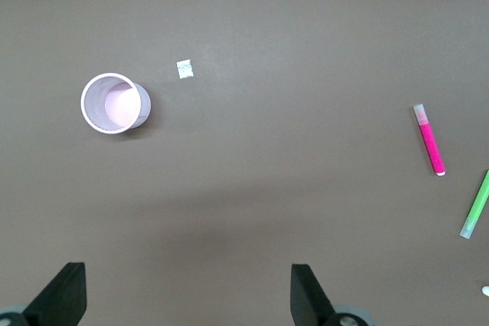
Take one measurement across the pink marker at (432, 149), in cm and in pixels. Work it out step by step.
Physical span: about 13.0 cm
Endpoints: (418, 105), (441, 175)
Span in the image = sqrt((441 - 418)^2 + (175 - 105)^2) = 74 px
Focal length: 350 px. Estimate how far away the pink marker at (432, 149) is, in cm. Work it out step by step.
Distance from the camera = focal length * physical span / span in the image = 350 * 13.0 / 74 = 61.5 cm
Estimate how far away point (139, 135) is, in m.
0.620
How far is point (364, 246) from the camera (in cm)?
62.8
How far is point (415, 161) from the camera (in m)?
0.615
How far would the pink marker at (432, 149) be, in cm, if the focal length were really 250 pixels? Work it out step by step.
Distance from the camera = focal length * physical span / span in the image = 250 * 13.0 / 74 = 43.9 cm
